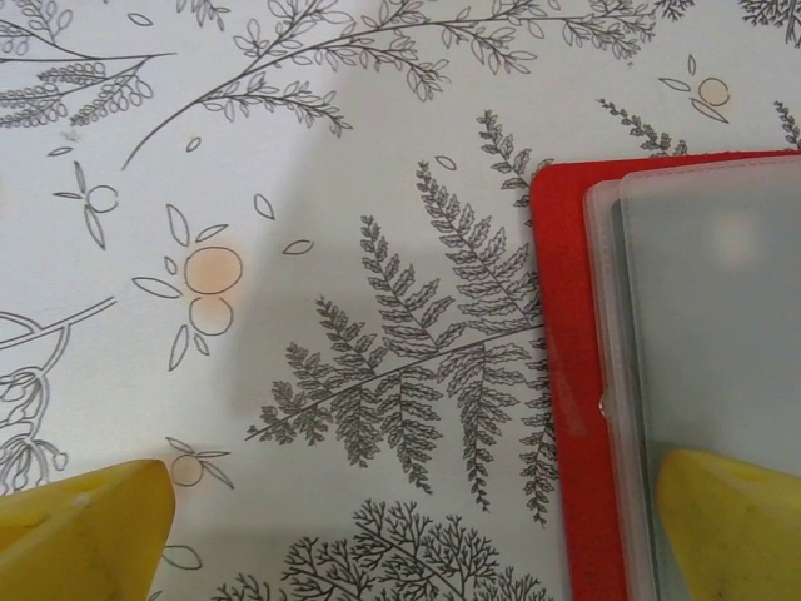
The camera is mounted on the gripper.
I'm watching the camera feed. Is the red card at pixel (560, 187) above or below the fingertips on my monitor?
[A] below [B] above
B
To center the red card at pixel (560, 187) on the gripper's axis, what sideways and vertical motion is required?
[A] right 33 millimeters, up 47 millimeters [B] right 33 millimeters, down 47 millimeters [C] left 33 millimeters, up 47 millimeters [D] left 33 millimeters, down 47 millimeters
A
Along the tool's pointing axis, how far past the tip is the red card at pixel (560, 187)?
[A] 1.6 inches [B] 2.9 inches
A
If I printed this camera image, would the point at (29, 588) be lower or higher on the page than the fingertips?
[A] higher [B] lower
B
